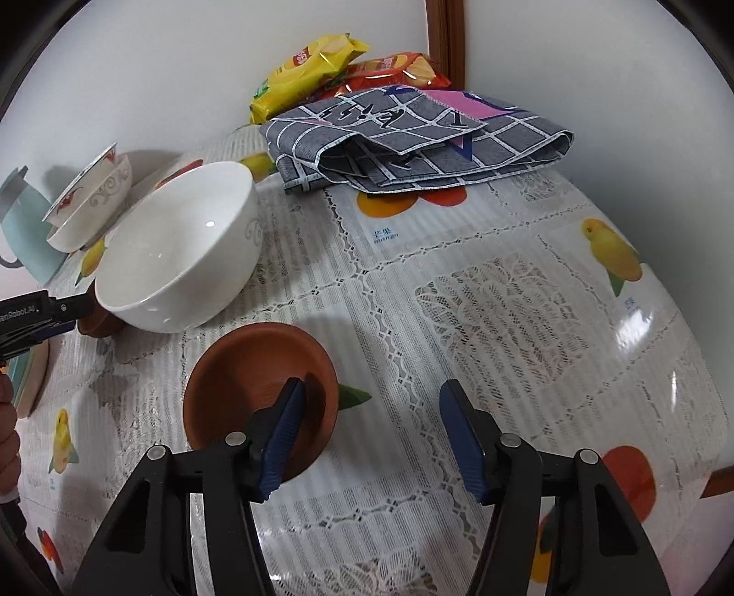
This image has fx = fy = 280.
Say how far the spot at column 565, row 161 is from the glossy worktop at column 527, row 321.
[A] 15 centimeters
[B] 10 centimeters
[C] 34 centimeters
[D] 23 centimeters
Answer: C
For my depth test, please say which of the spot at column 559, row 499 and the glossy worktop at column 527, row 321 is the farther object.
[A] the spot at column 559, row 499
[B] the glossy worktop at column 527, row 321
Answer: B
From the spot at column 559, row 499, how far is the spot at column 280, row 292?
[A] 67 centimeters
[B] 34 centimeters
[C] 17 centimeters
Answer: C
